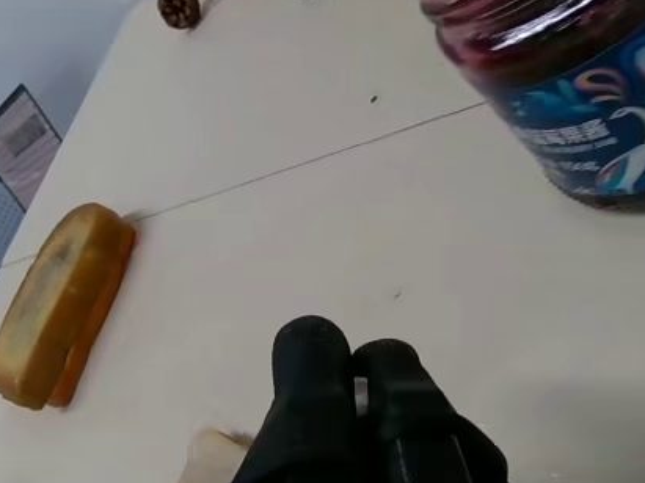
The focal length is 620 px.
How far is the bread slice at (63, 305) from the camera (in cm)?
39.0
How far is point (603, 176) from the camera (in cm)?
14.7
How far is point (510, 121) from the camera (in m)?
0.150
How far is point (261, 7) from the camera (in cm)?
44.7
